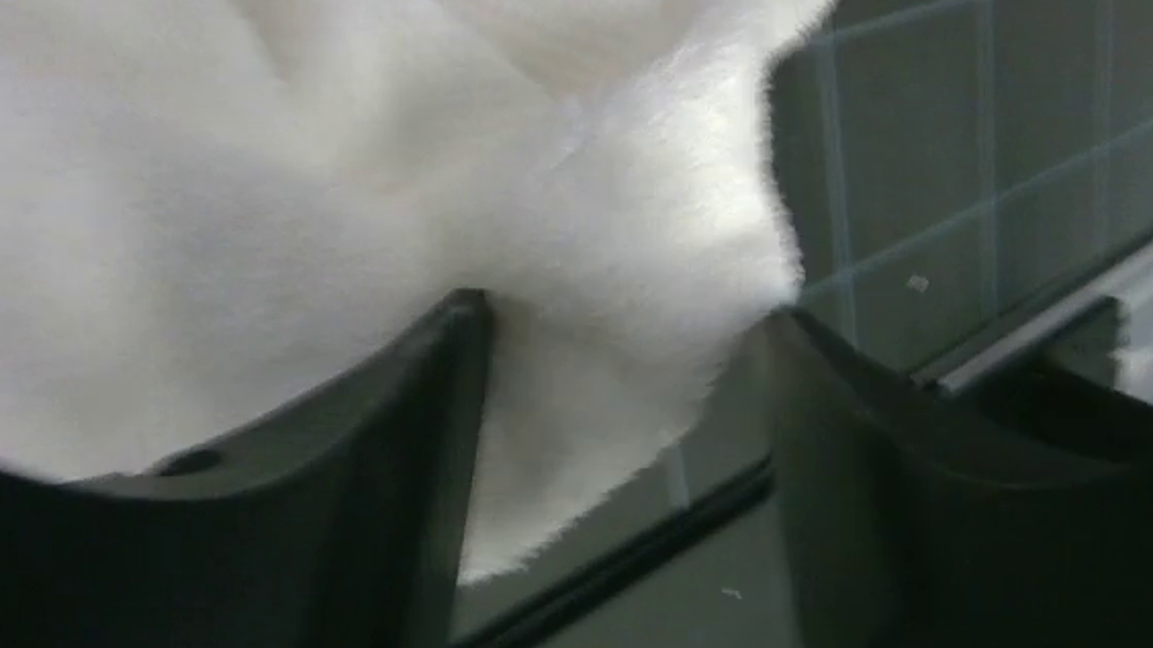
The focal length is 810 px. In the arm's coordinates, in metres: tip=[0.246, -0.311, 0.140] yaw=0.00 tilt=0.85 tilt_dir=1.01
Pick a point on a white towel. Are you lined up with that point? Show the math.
White towel: pixel (297, 103)
Spot straight below the gripper: (623, 317)
Error right in the picture ≈ -0.043 m
Error up in the picture ≈ 0.038 m
Picture right, in the arm's axes = (cos(yaw), sin(yaw)) = (cos(0.00), sin(0.00)) = (1.000, 0.000)
Picture up, in the arm's axes = (-sin(yaw), cos(yaw)) = (0.000, 1.000)
Move = error right × picture right + error up × picture up = -0.043 × (1.000, 0.000) + 0.038 × (0.000, 1.000) = (-0.043, 0.038) m
New position = tip + move = (0.246, -0.311) + (-0.043, 0.038) = (0.203, -0.273) m
Distance to move = √((-0.043)² + 0.038²) = 0.057 m
Lined up (within 0.02 m)? 0.057 ≥ 0.02, so no
